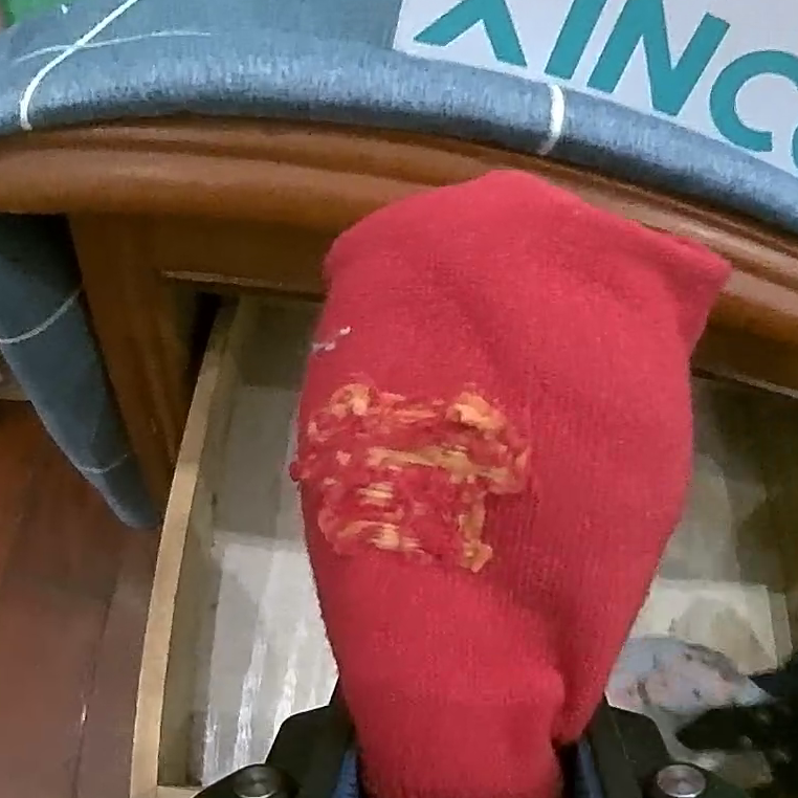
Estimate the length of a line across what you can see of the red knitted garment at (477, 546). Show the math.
Real size ≈ 4.8 cm
Opposite edges: (302, 513), (653, 581)
Size in the image = √((653 − 302)² + (581 − 513)²) = 358 px
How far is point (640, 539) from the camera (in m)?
0.082
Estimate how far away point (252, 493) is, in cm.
31.7
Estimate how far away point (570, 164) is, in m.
0.142
